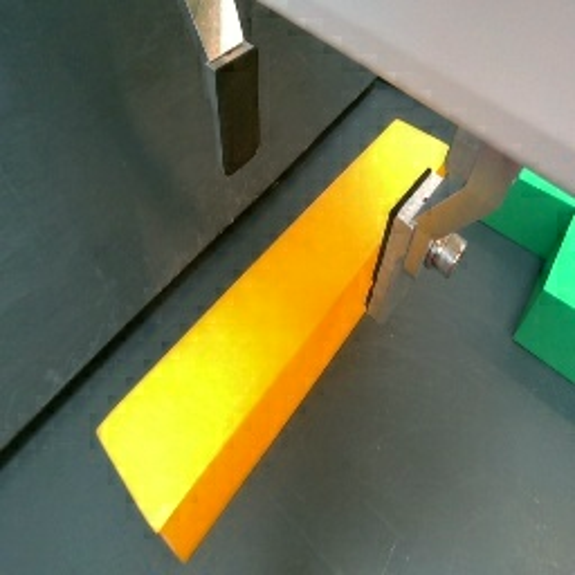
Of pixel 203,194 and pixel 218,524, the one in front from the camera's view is pixel 218,524.
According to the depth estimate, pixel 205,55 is 5 inches from the camera.
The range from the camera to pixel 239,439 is 5 inches.
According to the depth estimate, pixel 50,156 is 6 inches from the camera.
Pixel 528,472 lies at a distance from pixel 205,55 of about 7 inches.
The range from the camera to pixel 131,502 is 6 inches.
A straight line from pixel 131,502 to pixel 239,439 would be 2 inches long.
